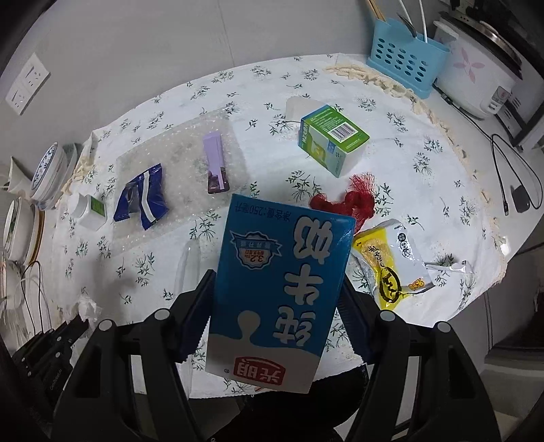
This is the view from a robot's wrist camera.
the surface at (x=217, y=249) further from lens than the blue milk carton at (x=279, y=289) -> yes
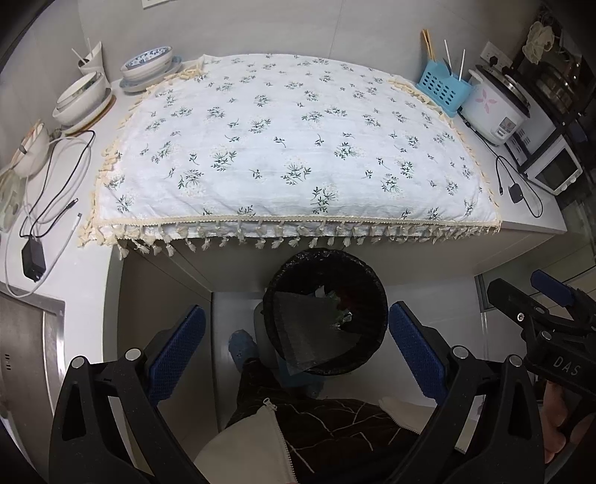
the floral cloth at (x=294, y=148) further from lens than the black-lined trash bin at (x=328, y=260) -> no
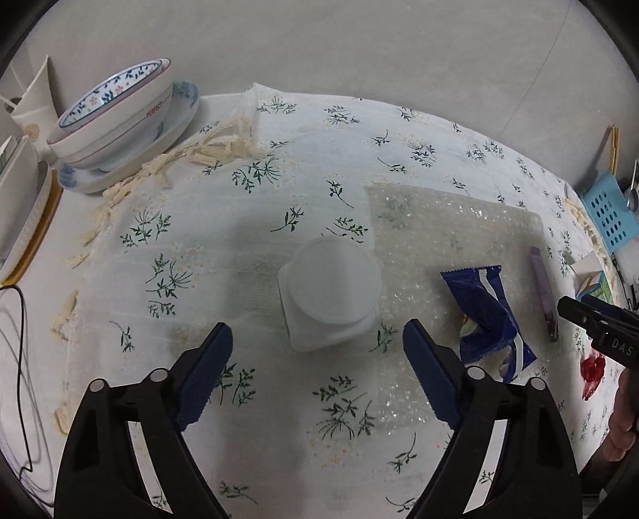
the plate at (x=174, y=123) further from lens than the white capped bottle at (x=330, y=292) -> yes
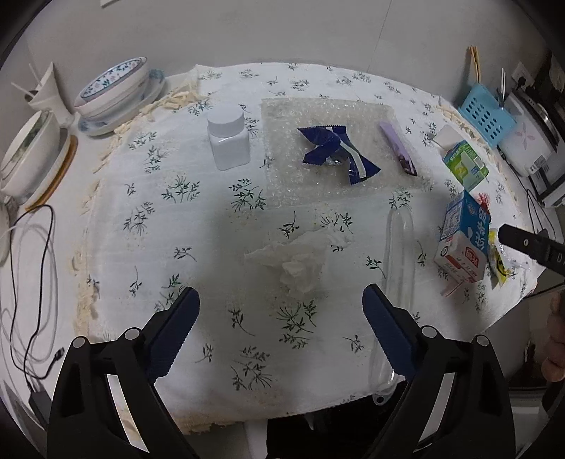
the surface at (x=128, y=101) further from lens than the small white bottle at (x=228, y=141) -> yes
